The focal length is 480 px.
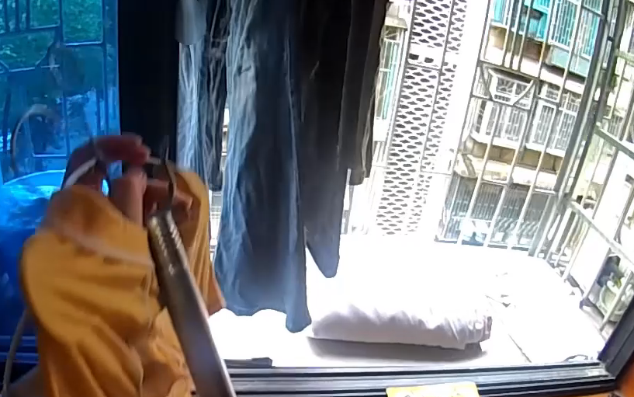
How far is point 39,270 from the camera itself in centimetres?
17.6

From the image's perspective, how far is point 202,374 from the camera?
301 mm

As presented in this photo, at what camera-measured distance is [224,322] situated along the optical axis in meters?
0.94

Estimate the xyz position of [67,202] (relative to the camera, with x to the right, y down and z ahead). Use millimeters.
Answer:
(-117, -2, 206)

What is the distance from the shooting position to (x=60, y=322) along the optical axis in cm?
17.9

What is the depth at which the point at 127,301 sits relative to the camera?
0.827 feet

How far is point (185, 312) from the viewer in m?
0.30

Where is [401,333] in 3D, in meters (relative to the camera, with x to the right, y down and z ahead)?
(0.190, 0.286, 1.011)

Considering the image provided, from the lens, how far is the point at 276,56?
0.74m

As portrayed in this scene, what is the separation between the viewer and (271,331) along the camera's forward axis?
38.21 inches

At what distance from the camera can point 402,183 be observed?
8985 millimetres
